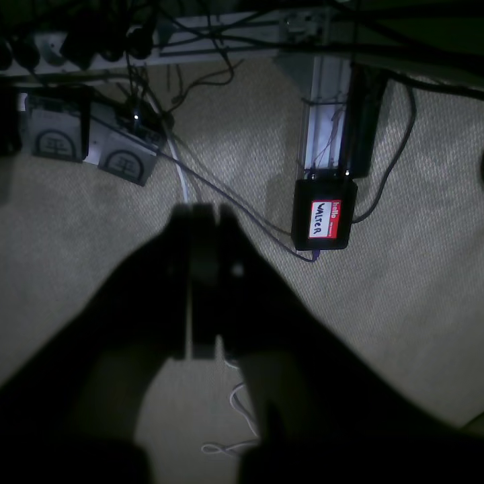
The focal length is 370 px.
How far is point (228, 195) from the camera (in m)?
0.727
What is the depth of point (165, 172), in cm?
67.8
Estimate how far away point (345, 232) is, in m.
0.699
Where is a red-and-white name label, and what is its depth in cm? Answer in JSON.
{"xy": [323, 216], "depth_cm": 68.5}
